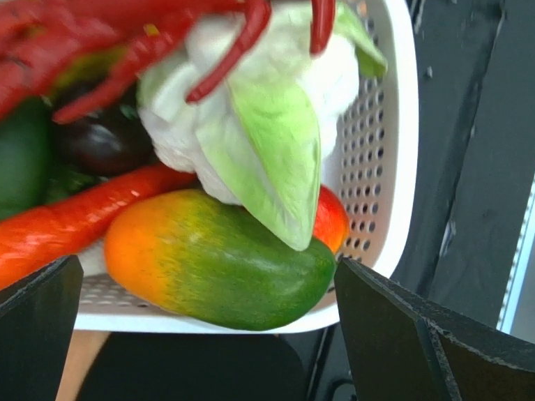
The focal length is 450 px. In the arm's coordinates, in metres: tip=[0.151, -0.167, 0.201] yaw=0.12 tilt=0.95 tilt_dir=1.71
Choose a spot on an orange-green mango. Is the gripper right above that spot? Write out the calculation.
Orange-green mango: pixel (220, 263)
Spot straight below the gripper: (212, 264)
Gap right in the image ≈ 0.004 m
Gap up in the image ≈ 0.000 m
Image right, in the arm's axes = (cos(yaw), sin(yaw)) = (cos(0.12), sin(0.12)) = (0.993, 0.120)
Image up, in the arm's axes = (-sin(yaw), cos(yaw)) = (-0.120, 0.993)
Move = gap right × image right + gap up × image up = 0.004 × (0.993, 0.120) + 0.000 × (-0.120, 0.993) = (0.004, 0.000) m
New position = tip + move = (0.151, -0.167) + (0.004, 0.000) = (0.155, -0.167) m
Length of the move = √(0.004² + 0.000²) = 0.004 m
Lined up (within 0.02 m)? 0.004 < 0.02, so yes
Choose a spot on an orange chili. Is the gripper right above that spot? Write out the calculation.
Orange chili: pixel (61, 227)
Spot straight below the gripper: (212, 264)
Gap right in the image ≈ -0.082 m
Gap up in the image ≈ 0.018 m
Image right, in the arm's axes = (cos(yaw), sin(yaw)) = (cos(0.12), sin(0.12)) = (0.993, 0.120)
Image up, in the arm's axes = (-sin(yaw), cos(yaw)) = (-0.120, 0.993)
Move = gap right × image right + gap up × image up = -0.082 × (0.993, 0.120) + 0.018 × (-0.120, 0.993) = (-0.084, 0.008) m
New position = tip + move = (0.151, -0.167) + (-0.084, 0.008) = (0.067, -0.159) m
Length of the move = √((-0.084)² + 0.008²) = 0.084 m
Lined up (within 0.02 m)? 0.084 ≥ 0.02, so no
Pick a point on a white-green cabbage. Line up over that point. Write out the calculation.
White-green cabbage: pixel (250, 117)
Spot straight below the gripper: (212, 264)
Gap right in the image ≈ 0.015 m
Gap up in the image ≈ 0.062 m
Image right, in the arm's axes = (cos(yaw), sin(yaw)) = (cos(0.12), sin(0.12)) = (0.993, 0.120)
Image up, in the arm's axes = (-sin(yaw), cos(yaw)) = (-0.120, 0.993)
Move = gap right × image right + gap up × image up = 0.015 × (0.993, 0.120) + 0.062 × (-0.120, 0.993) = (0.007, 0.063) m
New position = tip + move = (0.151, -0.167) + (0.007, 0.063) = (0.158, -0.104) m
Length of the move = √(0.007² + 0.063²) = 0.063 m
Lined up already (within 0.02 m)? 0.063 ≥ 0.02, so no
